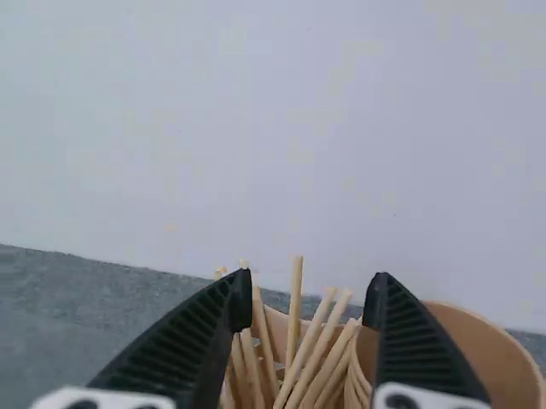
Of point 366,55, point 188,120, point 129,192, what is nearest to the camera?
point 366,55

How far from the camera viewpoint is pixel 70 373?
1.097 feet

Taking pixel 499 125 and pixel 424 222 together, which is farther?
pixel 424 222

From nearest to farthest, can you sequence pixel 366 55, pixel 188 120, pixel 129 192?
1. pixel 366 55
2. pixel 188 120
3. pixel 129 192

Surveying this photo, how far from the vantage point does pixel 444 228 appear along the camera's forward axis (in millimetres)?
417

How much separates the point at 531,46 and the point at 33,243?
1.905 ft

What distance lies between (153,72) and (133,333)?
0.839ft

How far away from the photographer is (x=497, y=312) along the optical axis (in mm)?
454

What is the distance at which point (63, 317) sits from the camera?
0.38 metres

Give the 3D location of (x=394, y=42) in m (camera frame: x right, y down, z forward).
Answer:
(0.099, -0.143, 0.339)

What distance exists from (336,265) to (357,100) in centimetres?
19.5

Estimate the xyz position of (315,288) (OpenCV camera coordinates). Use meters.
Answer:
(0.039, 0.099, 0.456)

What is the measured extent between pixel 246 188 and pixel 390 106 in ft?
0.56

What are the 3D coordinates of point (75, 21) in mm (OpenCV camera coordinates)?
(-195, -173, 363)

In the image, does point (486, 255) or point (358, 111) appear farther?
point (486, 255)

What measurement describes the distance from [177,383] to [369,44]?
334mm

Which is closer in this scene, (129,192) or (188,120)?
(188,120)

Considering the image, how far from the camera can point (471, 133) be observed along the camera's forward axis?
0.37 meters

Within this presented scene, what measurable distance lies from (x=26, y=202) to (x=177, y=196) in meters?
0.20

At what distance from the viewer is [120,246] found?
48.5 centimetres

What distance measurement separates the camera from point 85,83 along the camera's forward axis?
391 mm

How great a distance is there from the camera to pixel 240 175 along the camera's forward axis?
1.374 ft

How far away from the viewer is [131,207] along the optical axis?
0.46m
